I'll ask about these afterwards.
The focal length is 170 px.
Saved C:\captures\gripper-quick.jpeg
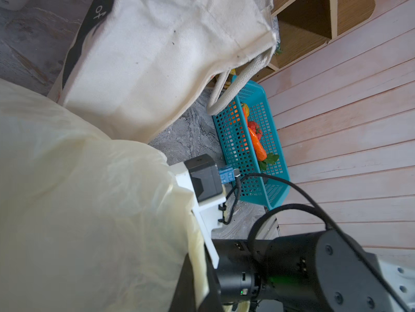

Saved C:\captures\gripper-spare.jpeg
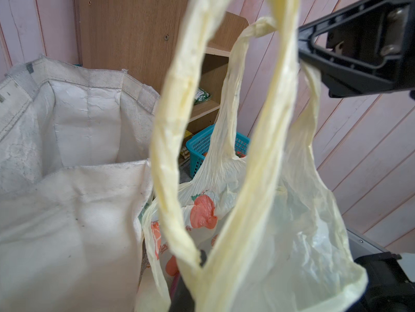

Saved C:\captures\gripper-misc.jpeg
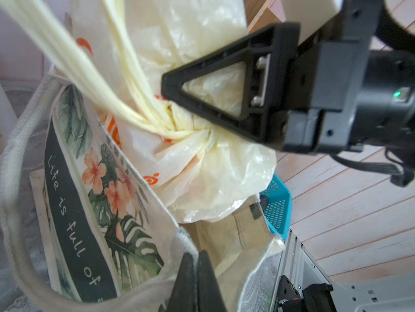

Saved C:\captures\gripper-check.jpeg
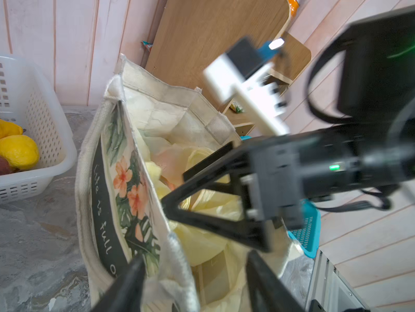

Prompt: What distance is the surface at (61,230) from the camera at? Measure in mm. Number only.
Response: 265

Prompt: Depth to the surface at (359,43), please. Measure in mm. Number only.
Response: 124

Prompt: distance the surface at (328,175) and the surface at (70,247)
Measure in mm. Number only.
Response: 354

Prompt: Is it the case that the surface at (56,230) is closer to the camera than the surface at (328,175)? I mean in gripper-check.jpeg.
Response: No.

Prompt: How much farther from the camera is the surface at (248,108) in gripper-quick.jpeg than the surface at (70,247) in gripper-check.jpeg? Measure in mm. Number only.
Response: 382

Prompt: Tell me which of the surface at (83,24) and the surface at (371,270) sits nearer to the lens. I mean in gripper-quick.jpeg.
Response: surface at (83,24)

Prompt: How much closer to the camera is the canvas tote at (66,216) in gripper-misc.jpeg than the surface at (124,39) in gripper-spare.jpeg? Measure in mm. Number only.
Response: 156

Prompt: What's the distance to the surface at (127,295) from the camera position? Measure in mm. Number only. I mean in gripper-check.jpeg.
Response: 66

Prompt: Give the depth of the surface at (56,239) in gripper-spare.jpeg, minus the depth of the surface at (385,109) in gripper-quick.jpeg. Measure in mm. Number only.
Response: -401

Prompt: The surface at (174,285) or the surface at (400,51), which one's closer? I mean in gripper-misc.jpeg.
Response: surface at (174,285)

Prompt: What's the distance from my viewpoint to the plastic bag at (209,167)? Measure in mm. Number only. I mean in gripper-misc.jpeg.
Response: 147

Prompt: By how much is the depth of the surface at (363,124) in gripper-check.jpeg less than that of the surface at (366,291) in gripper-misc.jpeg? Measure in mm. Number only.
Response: 181

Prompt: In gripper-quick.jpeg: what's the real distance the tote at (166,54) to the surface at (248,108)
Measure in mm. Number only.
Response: 523

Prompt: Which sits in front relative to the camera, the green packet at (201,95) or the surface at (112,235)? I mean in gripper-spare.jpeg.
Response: surface at (112,235)

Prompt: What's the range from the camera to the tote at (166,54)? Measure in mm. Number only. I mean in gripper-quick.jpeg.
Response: 155

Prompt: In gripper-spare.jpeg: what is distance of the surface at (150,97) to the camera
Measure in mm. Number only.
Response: 296

